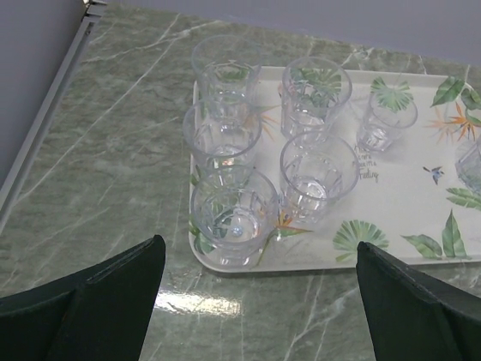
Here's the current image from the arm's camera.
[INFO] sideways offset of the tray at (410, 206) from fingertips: 18.6 centimeters to the right.
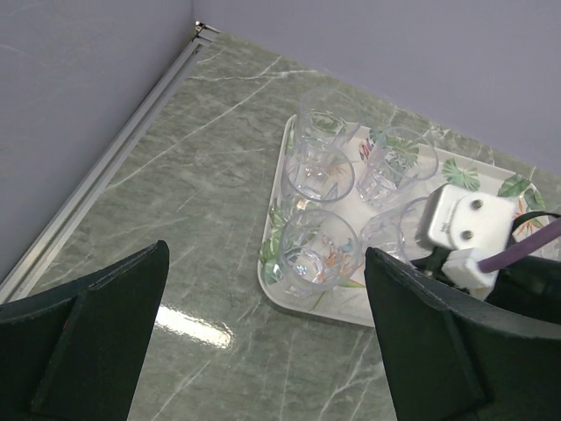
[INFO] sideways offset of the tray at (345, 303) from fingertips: 8.6 centimeters to the right.
